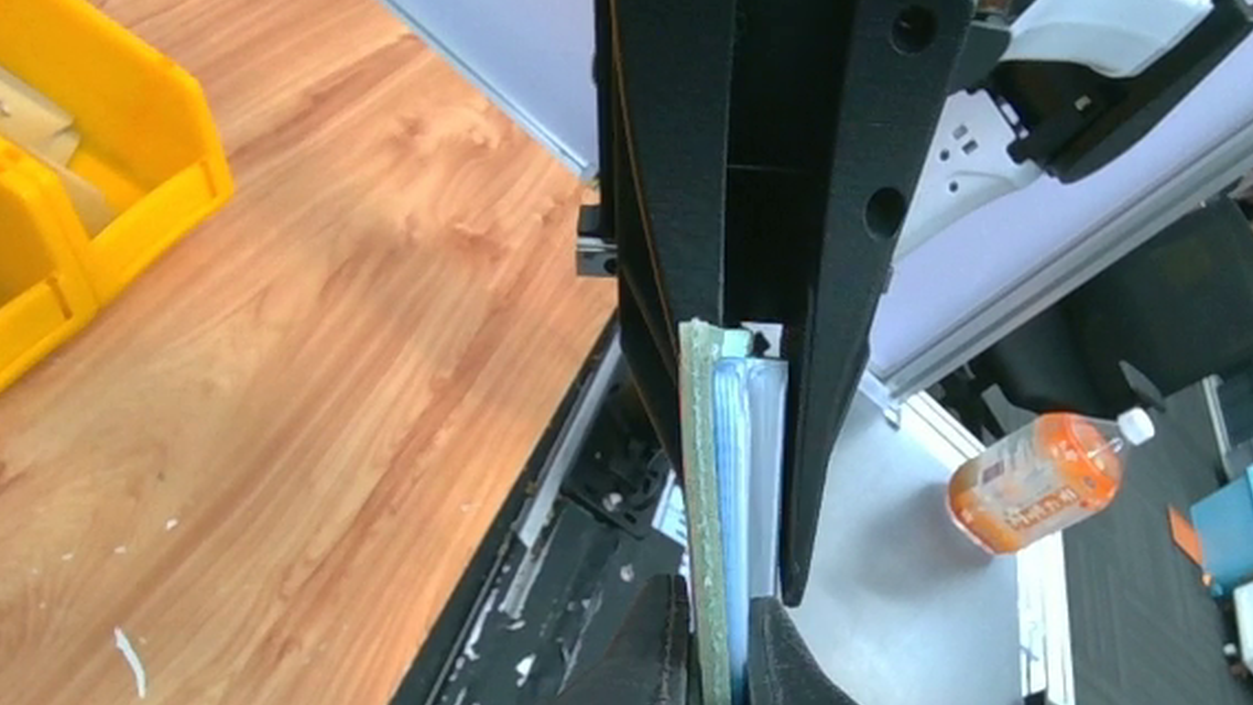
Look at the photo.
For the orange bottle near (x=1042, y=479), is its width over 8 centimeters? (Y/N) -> Y
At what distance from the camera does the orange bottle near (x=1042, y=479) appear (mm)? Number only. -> 909
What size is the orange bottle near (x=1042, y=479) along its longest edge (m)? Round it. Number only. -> 0.21
